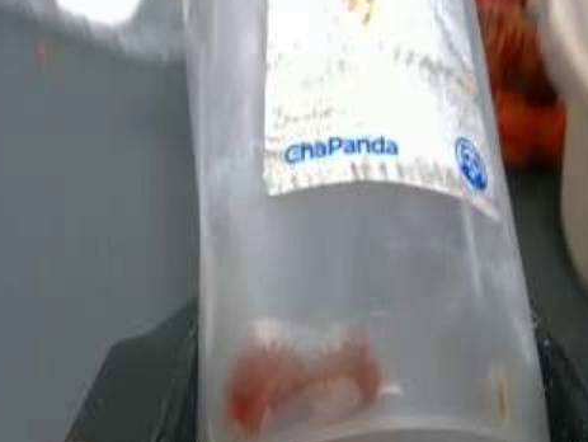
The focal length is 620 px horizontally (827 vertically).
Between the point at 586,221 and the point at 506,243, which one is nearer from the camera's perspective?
the point at 506,243

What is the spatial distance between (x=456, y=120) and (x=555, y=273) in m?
0.163

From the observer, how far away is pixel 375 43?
0.354 feet

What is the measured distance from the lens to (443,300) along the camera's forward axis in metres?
0.091

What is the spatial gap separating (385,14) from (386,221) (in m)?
0.032

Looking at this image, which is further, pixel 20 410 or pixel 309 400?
pixel 20 410

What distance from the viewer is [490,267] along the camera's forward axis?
3.83 inches

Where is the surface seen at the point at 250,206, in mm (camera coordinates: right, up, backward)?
(-7, 2, -99)

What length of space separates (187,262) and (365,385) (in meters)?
0.135

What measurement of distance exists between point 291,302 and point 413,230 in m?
0.021

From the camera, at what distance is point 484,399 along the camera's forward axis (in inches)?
3.43

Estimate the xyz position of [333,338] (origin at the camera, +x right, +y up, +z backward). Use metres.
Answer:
(0.006, -0.013, -0.087)

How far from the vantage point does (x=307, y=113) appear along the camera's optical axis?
102 mm

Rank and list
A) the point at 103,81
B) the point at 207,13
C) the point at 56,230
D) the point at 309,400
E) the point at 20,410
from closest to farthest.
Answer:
the point at 309,400
the point at 207,13
the point at 20,410
the point at 56,230
the point at 103,81

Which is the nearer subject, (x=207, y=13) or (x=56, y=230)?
(x=207, y=13)

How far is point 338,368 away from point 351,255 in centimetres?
1.3

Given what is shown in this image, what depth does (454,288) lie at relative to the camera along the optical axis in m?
0.092

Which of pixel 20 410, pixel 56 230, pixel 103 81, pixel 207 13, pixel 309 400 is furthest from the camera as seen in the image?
pixel 103 81

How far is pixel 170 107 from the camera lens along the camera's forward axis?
266 millimetres

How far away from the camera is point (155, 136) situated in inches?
9.89

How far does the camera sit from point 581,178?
21.9cm

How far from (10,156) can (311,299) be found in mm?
173

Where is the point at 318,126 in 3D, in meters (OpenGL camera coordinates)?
(0.004, 0.011, -0.100)
